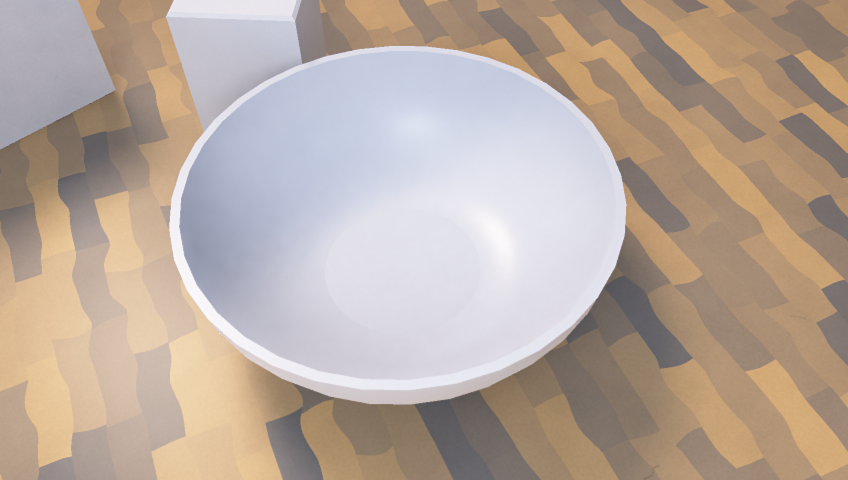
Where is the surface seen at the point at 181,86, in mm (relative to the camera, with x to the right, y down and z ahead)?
(-111, -70, 349)

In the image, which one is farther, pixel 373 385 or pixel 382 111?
pixel 382 111

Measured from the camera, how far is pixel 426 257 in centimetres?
28.2

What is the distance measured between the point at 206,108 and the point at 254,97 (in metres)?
0.051

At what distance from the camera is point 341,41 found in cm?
36.9

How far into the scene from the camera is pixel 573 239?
0.263 m

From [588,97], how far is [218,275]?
0.604 feet

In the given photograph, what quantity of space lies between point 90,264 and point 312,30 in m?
0.125

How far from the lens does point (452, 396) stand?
8.35 inches

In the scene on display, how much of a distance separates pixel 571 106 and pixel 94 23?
0.251 meters

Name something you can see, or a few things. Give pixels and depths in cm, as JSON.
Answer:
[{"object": "block", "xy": [241, 45], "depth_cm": 28.9}]

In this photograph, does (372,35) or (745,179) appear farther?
(372,35)

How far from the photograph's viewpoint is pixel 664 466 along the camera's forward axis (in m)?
0.236

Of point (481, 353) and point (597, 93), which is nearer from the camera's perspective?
point (481, 353)

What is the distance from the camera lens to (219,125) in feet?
0.866

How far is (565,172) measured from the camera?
275mm

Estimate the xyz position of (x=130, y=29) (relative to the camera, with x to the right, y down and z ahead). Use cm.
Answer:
(-14.5, -10.4, 37.7)

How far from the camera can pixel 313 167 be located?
0.296 m
